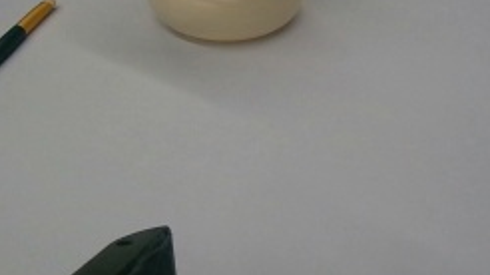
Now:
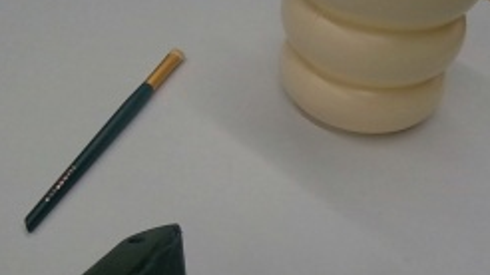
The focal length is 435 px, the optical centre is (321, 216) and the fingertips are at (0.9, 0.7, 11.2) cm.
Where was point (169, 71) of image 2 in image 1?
[42, 16]
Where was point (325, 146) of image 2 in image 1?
[201, 57]
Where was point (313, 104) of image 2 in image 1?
[180, 20]
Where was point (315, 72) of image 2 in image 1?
out of view
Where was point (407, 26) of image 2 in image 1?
out of view
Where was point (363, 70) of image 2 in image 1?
out of view
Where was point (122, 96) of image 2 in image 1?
out of view
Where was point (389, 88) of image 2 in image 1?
out of view
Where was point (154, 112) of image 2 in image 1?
[30, 50]
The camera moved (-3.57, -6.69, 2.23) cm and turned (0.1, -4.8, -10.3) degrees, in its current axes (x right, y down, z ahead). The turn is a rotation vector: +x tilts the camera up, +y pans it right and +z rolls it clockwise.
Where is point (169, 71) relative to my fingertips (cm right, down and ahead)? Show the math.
Match in image 1: (42, 16)
Lens distortion: small
With the camera's turn undone = (42, 16) rotated by (-0.1, 4.8, 10.3) degrees = (128, -16)
Disparity in y = -16 - 71 = -87 px
Pixels from centre = -16 - 216 = -232 px
Depth = (focal length * move down - pixels from centre * move ahead) / disparity = (435 * (-6.69) - (-232) * 2.23) / (-87) = (-2910.15 - (-517.36)) / (-87) = -2392.79 / (-87) = 27.5 cm
Right of the camera = (x - centre x) * depth / focal length = (169 - 321) * 27.5 / 435 = -9.6 cm
Down from the camera = (y - centre y) * depth / focal length = (71 - 216) * 27.5 / 435 = -9.2 cm
From the fingertips = (right, down, depth) - fingertips = (-9.6, -9.2, 27.5) - (0.9, 0.7, 11.2) = (-10.5, -9.9, 16.3) cm
Is that point where the fingertips would close? no
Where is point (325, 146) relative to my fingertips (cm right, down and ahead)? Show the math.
Match in image 1: (201, 57)
Lens distortion: small
With the camera's turn undone = (201, 57) rotated by (-0.1, 4.8, 10.3) degrees = (269, 45)
Disparity in y = 45 - 146 = -101 px
Pixels from centre = 45 - 216 = -171 px
Depth = (focal length * move down - pixels from centre * move ahead) / disparity = (435 * (-6.69) - (-171) * 2.23) / (-101) = (-2910.15 - (-381.33)) / (-101) = -2528.82 / (-101) = 25.0 cm
Right of the camera = (x - centre x) * depth / focal length = (325 - 321) * 25.0 / 435 = 0.2 cm
Down from the camera = (y - centre y) * depth / focal length = (146 - 216) * 25.0 / 435 = -4.0 cm
From the fingertips = (right, down, depth) - fingertips = (0.2, -4.0, 25.0) - (0.9, 0.7, 11.2) = (-0.7, -4.7, 13.8) cm
Is that point where the fingertips would close? no
